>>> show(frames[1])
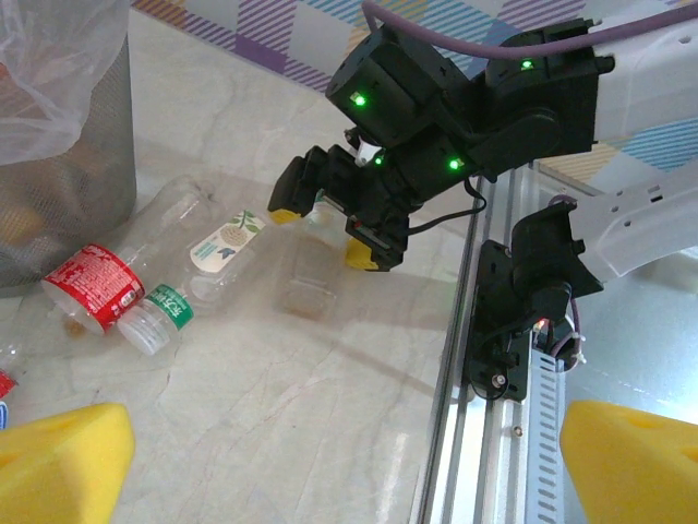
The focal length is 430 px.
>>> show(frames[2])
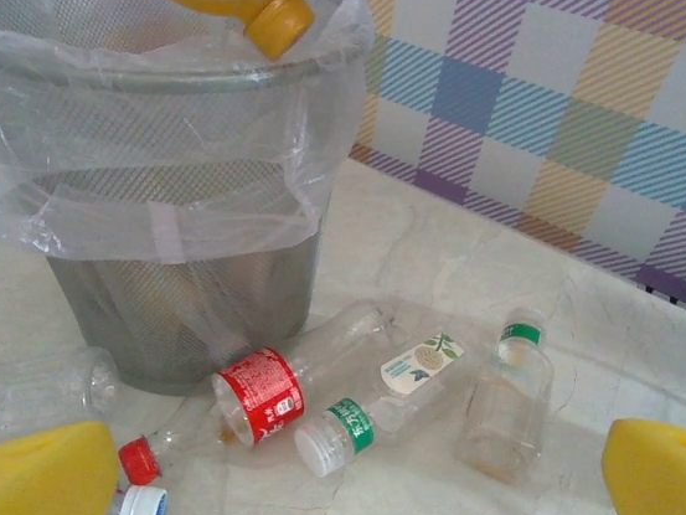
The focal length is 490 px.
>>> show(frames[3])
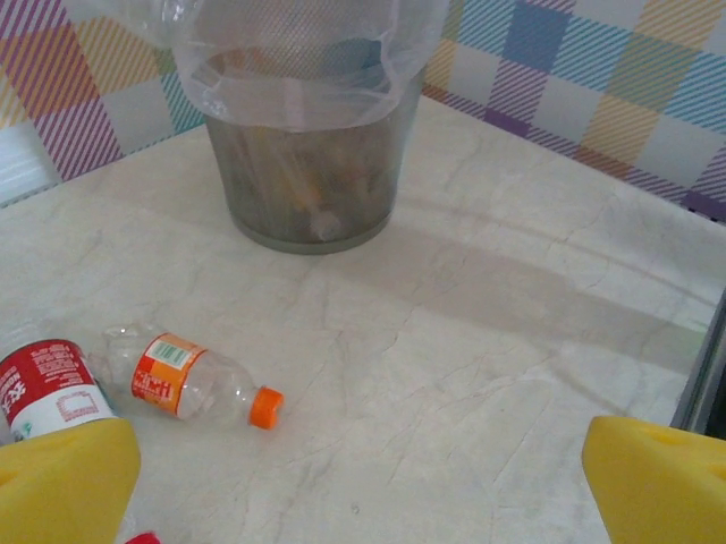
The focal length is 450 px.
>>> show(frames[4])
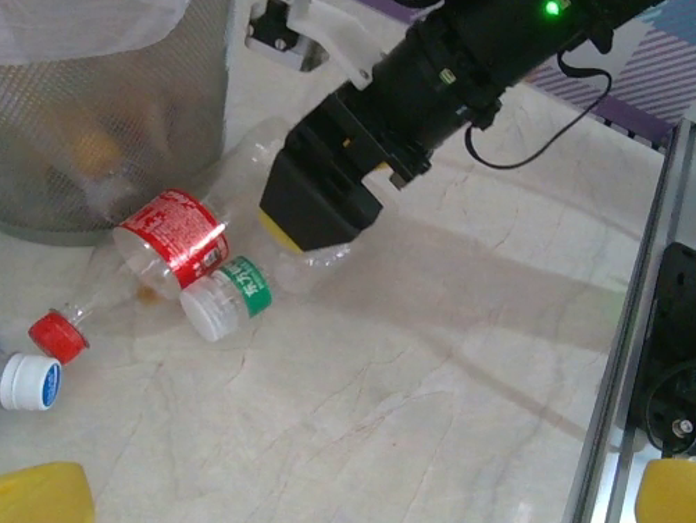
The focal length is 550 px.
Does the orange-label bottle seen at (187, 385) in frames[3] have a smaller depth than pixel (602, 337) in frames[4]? yep
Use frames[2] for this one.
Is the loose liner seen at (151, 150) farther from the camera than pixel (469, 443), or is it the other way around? pixel (469, 443)
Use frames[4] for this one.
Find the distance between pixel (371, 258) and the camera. about 440 millimetres
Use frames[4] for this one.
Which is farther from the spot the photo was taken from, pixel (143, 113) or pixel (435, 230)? pixel (435, 230)
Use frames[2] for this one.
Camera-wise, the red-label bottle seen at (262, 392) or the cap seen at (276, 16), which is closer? the cap
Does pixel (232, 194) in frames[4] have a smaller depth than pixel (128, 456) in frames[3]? nope
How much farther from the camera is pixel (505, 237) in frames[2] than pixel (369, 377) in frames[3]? 226 millimetres
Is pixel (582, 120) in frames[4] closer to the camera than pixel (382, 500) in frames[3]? nope
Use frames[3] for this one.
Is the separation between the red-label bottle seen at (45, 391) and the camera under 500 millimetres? yep
